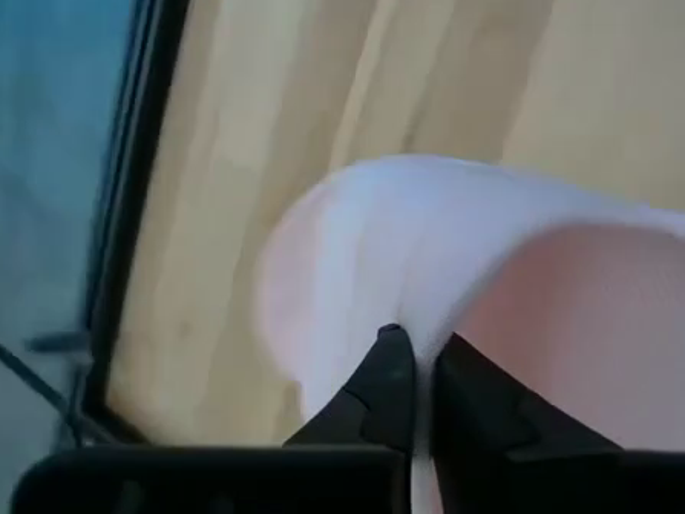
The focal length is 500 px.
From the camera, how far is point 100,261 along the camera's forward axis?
14.71 inches

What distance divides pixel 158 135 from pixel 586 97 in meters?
0.282

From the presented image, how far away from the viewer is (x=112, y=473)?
3.5 cm

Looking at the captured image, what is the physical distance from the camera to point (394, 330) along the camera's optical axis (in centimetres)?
11.0

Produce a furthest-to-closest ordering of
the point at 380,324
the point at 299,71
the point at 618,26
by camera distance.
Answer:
the point at 299,71 > the point at 618,26 > the point at 380,324

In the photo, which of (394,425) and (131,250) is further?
(131,250)

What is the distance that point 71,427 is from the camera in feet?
1.306

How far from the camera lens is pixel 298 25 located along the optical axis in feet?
0.994

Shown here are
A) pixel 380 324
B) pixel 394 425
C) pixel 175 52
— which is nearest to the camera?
pixel 394 425

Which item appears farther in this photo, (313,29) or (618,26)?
(313,29)

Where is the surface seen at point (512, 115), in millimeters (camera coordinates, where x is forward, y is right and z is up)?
(242, 84, 69)

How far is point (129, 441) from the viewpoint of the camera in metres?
0.381

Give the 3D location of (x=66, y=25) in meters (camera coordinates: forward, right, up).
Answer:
(1.664, -0.904, 0.759)

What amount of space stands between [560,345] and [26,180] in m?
2.049

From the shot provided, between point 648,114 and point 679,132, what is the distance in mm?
15

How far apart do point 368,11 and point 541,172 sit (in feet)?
0.440

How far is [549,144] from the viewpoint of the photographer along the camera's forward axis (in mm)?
233

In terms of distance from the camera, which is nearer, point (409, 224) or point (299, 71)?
point (409, 224)

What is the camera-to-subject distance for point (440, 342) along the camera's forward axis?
0.294 ft

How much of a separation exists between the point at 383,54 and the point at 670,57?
0.138 meters

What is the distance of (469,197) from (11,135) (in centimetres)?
214.0

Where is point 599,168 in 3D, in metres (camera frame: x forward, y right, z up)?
(0.222, 0.118, 0.041)

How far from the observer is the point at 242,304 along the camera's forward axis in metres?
0.329
